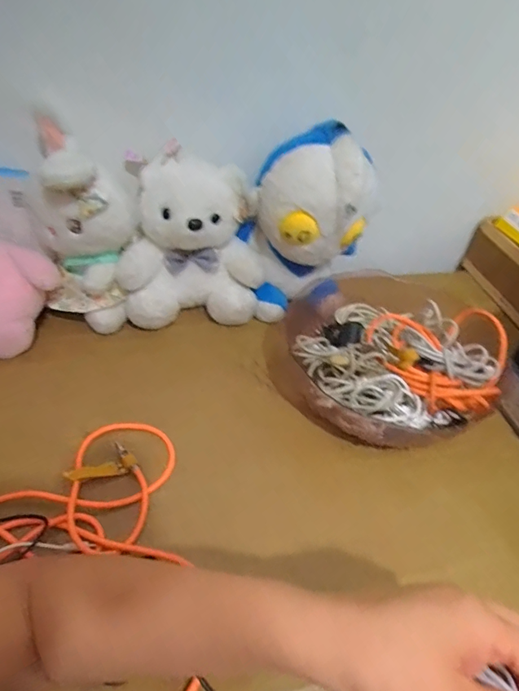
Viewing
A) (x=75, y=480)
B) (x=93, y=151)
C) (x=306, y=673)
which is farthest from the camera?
(x=93, y=151)

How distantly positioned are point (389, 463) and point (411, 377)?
0.316 ft

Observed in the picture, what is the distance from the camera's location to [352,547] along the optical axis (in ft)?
1.377

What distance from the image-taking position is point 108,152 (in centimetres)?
55.6

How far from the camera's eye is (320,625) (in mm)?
226

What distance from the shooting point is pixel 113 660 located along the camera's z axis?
0.278 metres

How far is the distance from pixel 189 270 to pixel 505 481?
447 millimetres

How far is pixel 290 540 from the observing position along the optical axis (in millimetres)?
423

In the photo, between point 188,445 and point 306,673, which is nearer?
point 306,673

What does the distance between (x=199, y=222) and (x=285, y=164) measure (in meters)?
0.118

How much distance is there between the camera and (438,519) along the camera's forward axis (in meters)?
0.441

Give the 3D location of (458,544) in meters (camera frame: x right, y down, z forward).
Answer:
(0.196, 0.196, 0.428)

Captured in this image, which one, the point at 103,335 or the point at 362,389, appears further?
the point at 103,335

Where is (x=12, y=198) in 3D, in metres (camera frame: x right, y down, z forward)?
(-0.290, -0.172, 0.509)

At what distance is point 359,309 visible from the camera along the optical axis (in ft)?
1.880

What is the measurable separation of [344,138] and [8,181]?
1.254ft

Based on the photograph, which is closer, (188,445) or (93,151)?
(188,445)

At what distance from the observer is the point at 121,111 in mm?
457

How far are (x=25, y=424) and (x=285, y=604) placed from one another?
355 mm

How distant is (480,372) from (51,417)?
1.549ft

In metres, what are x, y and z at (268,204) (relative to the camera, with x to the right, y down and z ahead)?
(0.010, -0.167, 0.515)

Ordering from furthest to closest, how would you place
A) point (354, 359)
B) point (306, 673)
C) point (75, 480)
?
1. point (354, 359)
2. point (75, 480)
3. point (306, 673)

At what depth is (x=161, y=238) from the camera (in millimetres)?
521
